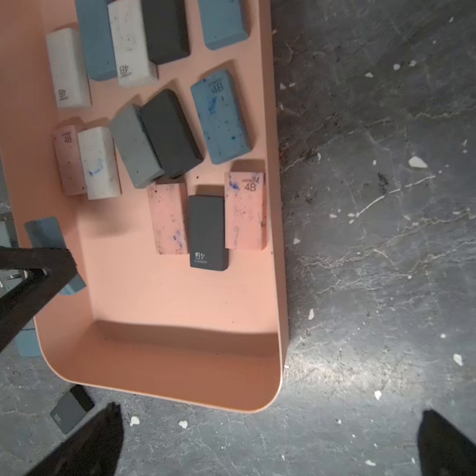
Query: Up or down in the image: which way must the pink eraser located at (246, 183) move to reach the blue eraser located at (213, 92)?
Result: up
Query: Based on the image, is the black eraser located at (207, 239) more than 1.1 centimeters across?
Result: yes
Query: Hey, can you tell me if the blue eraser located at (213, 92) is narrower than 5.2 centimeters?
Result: yes
